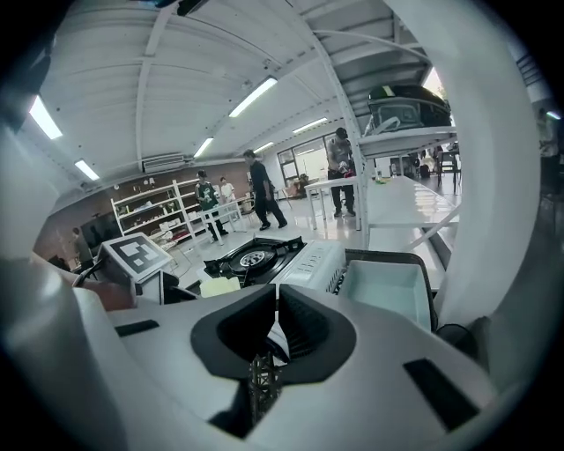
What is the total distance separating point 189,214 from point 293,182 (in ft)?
12.75

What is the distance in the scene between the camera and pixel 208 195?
2.87 m

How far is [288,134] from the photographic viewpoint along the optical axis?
4337 mm

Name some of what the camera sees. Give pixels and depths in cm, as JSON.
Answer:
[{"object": "white tray", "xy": [388, 292], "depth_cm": 21.3}]

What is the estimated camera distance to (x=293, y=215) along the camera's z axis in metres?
3.49

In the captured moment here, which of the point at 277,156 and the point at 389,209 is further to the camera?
the point at 277,156

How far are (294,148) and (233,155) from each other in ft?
8.33

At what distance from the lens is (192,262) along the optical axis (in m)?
2.19

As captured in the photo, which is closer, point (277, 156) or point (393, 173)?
point (393, 173)

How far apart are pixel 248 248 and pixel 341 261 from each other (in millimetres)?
269

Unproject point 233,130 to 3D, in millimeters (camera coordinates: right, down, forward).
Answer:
(-1393, -2769, 3522)

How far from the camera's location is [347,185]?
7.688 feet

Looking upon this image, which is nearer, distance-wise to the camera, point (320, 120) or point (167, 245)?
point (167, 245)

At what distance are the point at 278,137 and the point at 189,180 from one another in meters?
3.62

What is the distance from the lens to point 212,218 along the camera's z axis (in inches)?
104.63

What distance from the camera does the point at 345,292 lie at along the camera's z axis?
24.3cm

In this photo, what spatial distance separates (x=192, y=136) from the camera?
299.1cm

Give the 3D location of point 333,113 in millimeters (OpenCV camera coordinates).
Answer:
(1810, -3522, 3464)
